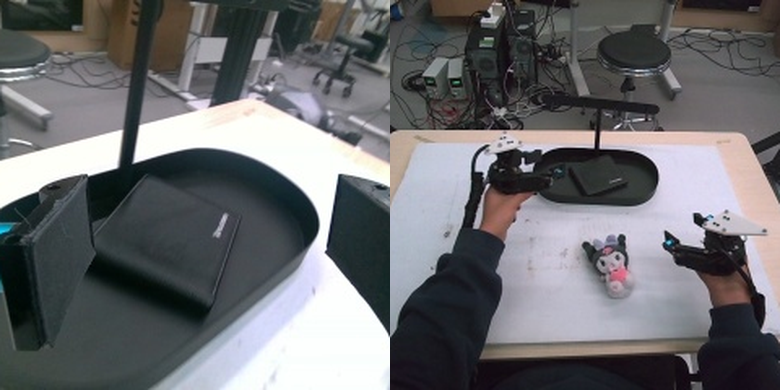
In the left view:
How wide does the black wallet at (168, 239) measure? No need to be exact.
The real-world width of the black wallet at (168, 239) is close to 10 cm.
Estimate depth: the black wallet at (168, 239). No need to be exact.
The black wallet at (168, 239) has a depth from the camera of 27 cm.
